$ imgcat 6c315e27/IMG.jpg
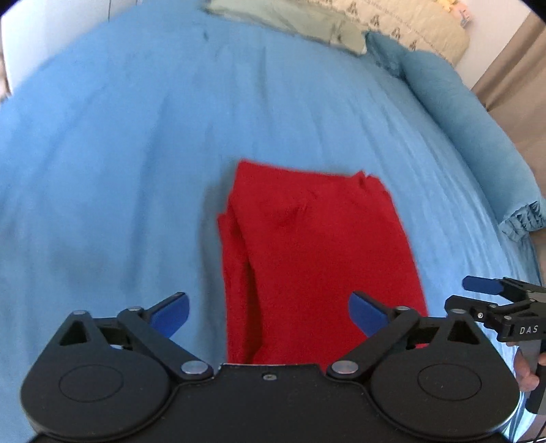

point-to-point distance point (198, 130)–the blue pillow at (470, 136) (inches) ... 29.2
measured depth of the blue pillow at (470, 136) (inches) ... 21.5
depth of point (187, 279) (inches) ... 8.5
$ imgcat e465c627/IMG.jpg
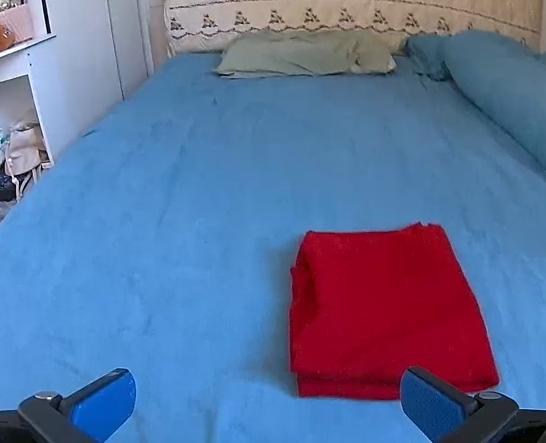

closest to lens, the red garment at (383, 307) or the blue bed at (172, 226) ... red garment
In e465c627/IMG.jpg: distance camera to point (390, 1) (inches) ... 68.7
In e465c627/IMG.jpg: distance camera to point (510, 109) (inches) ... 37.6
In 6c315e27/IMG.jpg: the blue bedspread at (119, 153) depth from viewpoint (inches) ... 10.2
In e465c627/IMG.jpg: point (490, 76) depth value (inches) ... 42.7
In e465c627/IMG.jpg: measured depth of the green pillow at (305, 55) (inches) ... 60.3
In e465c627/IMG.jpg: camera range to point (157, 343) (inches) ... 18.4
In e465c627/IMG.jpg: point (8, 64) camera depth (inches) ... 37.9
